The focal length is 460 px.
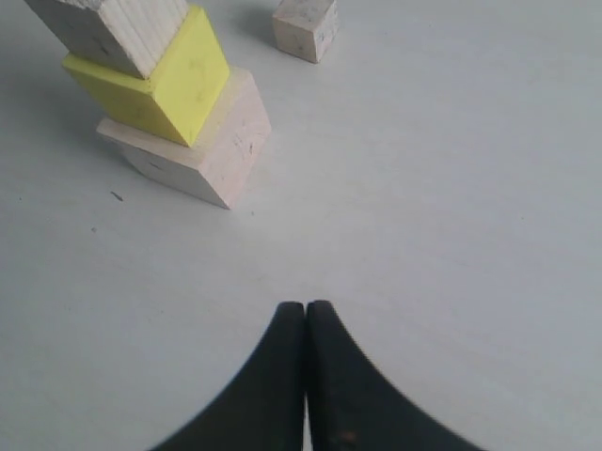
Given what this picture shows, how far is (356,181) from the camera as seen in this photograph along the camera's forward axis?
14.21 inches

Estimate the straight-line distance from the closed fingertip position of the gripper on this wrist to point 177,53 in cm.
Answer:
18.9

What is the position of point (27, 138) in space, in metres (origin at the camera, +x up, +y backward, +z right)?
(0.063, -0.423, -0.246)

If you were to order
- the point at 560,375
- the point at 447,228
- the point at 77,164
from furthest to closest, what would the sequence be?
the point at 77,164, the point at 447,228, the point at 560,375

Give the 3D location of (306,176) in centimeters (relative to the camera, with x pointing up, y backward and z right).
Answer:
(2.5, -36.9, 0.5)

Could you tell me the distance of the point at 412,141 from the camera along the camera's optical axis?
1.200ft

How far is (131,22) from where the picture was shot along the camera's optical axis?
219 millimetres

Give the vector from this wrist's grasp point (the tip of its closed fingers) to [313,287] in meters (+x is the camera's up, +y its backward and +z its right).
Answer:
(-0.025, -0.217, 0.009)

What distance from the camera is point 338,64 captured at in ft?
1.314

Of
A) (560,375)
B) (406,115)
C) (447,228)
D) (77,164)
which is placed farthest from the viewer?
(77,164)

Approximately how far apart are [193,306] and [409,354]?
0.520 feet

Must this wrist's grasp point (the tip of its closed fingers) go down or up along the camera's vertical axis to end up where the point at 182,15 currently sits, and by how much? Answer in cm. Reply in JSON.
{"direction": "up", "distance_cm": 13.7}

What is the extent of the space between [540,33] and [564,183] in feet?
0.437

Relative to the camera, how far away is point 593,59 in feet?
1.204

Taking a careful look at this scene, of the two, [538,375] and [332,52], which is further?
[332,52]

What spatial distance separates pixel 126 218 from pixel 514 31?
35.4cm

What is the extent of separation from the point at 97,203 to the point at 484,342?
1.036 ft

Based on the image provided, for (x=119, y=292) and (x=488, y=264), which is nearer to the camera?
(x=488, y=264)

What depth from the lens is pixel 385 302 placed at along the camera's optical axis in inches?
12.86

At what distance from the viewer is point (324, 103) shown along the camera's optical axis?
1.277 feet

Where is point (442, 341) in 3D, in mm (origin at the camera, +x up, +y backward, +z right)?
(-90, -312, 96)

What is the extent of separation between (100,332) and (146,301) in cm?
4.0

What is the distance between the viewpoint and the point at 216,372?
1.074 ft

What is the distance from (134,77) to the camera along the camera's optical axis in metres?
0.246

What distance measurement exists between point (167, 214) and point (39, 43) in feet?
0.791

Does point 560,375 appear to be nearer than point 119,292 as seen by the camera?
Yes

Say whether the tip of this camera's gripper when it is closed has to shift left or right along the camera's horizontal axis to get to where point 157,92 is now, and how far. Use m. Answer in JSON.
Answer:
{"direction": "left", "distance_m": 0.077}
